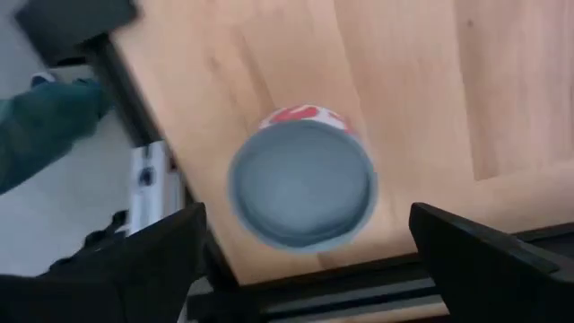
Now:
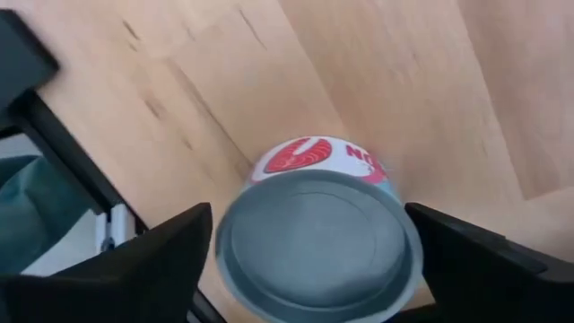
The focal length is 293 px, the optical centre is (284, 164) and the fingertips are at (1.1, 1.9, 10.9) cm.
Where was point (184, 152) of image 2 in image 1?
[227, 103]
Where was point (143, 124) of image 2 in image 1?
[199, 75]
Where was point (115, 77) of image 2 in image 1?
[185, 32]
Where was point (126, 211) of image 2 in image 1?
[164, 150]
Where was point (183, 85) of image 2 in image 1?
[241, 49]
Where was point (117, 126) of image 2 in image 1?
[176, 72]
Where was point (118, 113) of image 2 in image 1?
[180, 62]
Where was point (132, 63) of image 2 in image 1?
[204, 24]
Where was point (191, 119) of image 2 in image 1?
[241, 78]
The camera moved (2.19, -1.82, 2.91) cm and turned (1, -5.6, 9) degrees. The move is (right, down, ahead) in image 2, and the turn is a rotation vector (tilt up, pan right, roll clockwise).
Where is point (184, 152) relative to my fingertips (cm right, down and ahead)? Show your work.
In image 1: (227, 103)
Lens distortion: small
Without the rotation = (227, 103) rotated by (-1, 5.6, -9) degrees = (248, 116)
Parallax in x = 248 - 184 = 64 px
Pixels from centre = 248 - 284 = -36 px
Depth = (focal length · move right - pixels from centre · move ahead) / parallax = (293 · 2.19 - (-36) · 2.91) / 64 = (641.67 - (-104.76)) / 64 = 746.43 / 64 = 11.7 cm
Right of the camera = (x - centre x) · depth / focal length = (184 - 284) · 11.7 / 293 = -4.0 cm
Down from the camera = (y - centre y) · depth / focal length = (152 - 164) · 11.7 / 293 = -0.5 cm
Offset = (right, down, depth) - fingertips = (-4.0, -0.5, 11.7) - (1.1, 1.9, 10.9) = (-5.1, -2.4, 0.8) cm
Is that point where the fingertips would close? no
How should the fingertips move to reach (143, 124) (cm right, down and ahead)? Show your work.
In image 1: (199, 75)
Lens distortion: small
Without the rotation = (199, 75) rotated by (-1, 5.6, -9) degrees = (218, 94)
Parallax in x = 218 - 143 = 75 px
Pixels from centre = 218 - 284 = -66 px
Depth = (focal length · move right - pixels from centre · move ahead) / parallax = (293 · 2.19 - (-66) · 2.91) / 75 = (641.67 - (-192.06)) / 75 = 833.73 / 75 = 11.1 cm
Right of the camera = (x - centre x) · depth / focal length = (143 - 284) · 11.1 / 293 = -5.3 cm
Down from the camera = (y - centre y) · depth / focal length = (124 - 164) · 11.1 / 293 = -1.5 cm
Offset = (right, down, depth) - fingertips = (-5.3, -1.5, 11.1) - (1.1, 1.9, 10.9) = (-6.4, -3.4, 0.2) cm
Is that point where the fingertips would close? no
